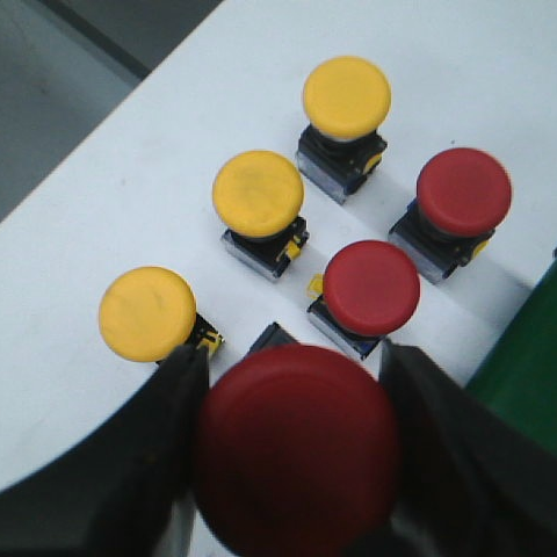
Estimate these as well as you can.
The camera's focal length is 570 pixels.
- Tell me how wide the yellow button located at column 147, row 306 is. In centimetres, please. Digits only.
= 3.7
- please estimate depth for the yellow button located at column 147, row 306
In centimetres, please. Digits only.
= 22.3
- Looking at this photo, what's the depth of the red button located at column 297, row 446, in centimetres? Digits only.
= 9.9
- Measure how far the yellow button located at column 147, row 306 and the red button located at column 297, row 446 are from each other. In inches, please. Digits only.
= 5.4
